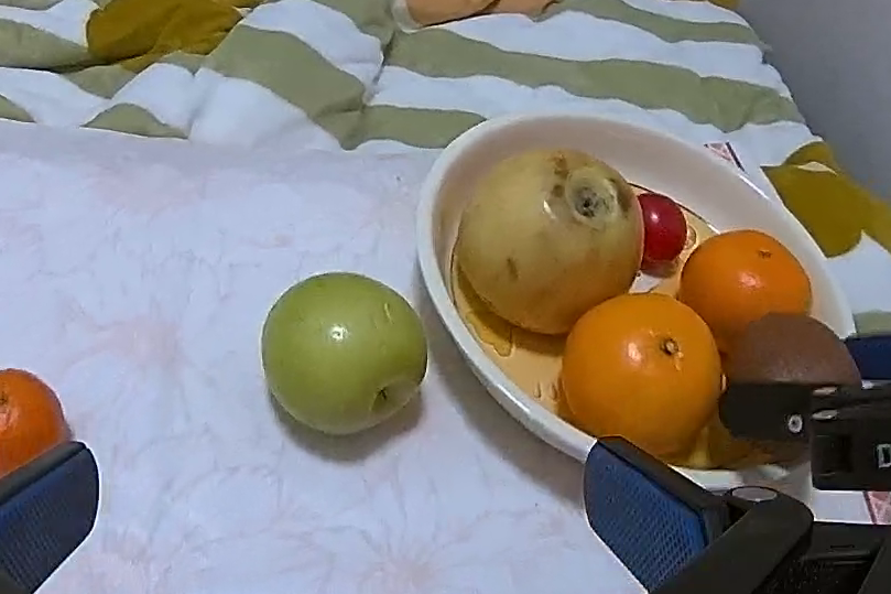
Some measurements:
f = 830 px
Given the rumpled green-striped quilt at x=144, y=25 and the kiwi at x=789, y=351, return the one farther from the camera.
It's the rumpled green-striped quilt.

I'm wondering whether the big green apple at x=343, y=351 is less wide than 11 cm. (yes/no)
Yes

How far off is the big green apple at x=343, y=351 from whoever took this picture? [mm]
Roughly 257 mm.

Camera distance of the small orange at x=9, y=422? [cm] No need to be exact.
It's about 24 cm away.

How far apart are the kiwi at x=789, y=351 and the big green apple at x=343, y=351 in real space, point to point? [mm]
It comes to 154 mm.

